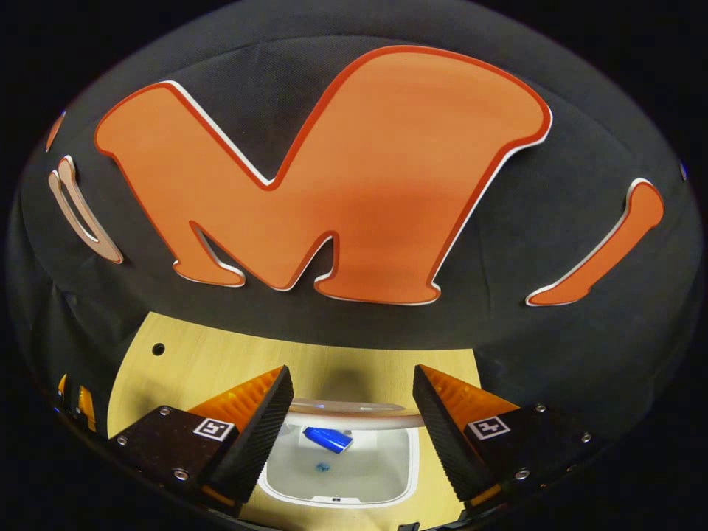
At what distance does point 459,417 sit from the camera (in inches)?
2.95

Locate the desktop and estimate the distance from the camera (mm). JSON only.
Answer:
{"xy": [230, 357], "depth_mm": 529}

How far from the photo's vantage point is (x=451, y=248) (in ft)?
0.65

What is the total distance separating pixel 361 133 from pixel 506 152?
0.09 metres

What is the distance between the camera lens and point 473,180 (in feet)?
0.44

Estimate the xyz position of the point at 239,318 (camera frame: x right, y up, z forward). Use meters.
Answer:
(-0.241, -0.125, 0.445)

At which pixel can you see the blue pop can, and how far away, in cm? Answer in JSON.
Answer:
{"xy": [327, 439], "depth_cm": 35.3}

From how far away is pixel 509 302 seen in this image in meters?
0.28

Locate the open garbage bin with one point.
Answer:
(342, 504)

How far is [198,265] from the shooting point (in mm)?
242

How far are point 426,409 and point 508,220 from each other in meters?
0.17

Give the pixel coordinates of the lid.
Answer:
(355, 422)

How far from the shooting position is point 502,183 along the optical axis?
0.14 metres

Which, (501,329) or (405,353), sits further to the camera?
(405,353)

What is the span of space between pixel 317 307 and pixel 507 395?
2.505ft

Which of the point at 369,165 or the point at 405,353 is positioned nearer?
the point at 369,165

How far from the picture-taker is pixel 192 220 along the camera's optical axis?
0.18 m

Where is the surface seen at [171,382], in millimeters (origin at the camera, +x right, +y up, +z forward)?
(-504, -362, 426)

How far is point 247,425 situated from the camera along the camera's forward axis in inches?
2.76

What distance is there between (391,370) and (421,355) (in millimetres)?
100

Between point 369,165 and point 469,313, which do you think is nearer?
point 369,165
